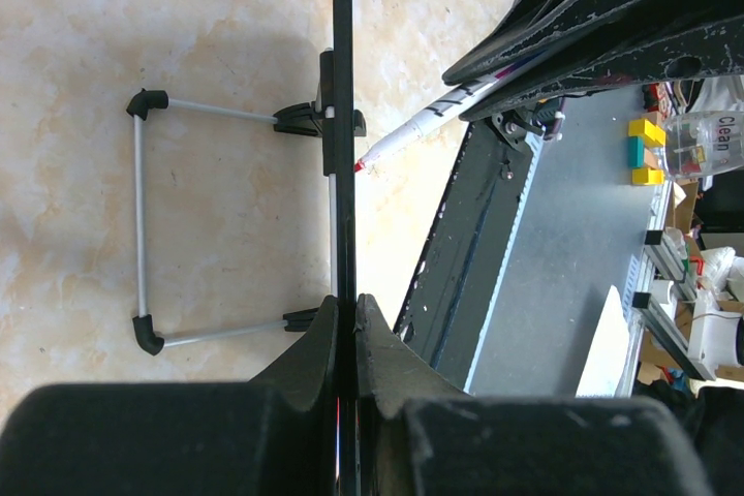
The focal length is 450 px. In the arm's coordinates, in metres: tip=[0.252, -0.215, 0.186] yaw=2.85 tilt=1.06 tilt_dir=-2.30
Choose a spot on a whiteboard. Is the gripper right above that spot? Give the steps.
Whiteboard: pixel (343, 238)
Where the gripper would land: (187, 286)
Gap right in the picture ≈ -0.013 m (measured parallel to the ground, though from here the point appears right of the landing spot)
Gap up in the picture ≈ 0.021 m
Picture right, in the arm's axes = (cos(yaw), sin(yaw)) = (cos(2.85), sin(2.85)) = (-0.958, 0.287)
Picture up, in the arm's axes = (-sin(yaw), cos(yaw)) = (-0.287, -0.958)
Move = gap right × picture right + gap up × picture up = -0.013 × (-0.958, 0.287) + 0.021 × (-0.287, -0.958) = (0.006, -0.024) m
Goal = tip + move = (0.252, -0.215) + (0.006, -0.024) = (0.258, -0.239) m
Length of the move = √(0.006² + (-0.024)²) = 0.025 m
Lined up (within 0.02 m)? 0.025 ≥ 0.02, so no
